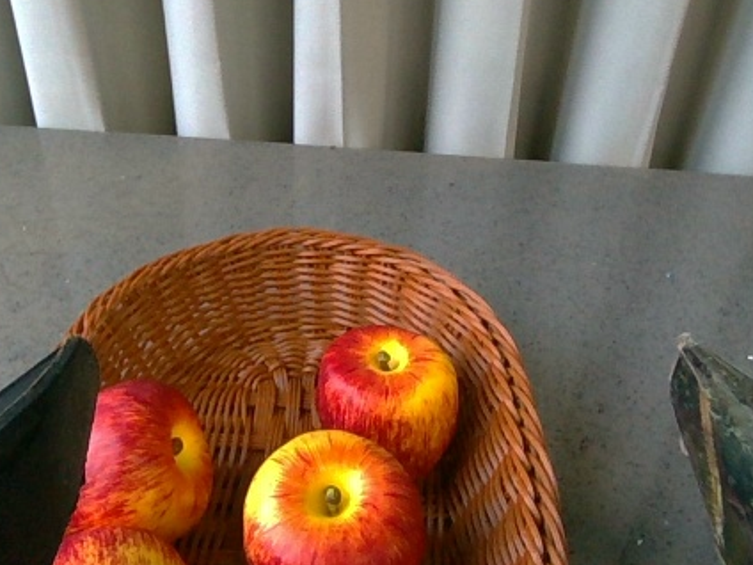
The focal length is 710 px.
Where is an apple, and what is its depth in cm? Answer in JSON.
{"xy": [332, 507], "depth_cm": 27.3}
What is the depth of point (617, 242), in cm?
56.2
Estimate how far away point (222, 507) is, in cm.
33.3
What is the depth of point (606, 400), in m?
0.418
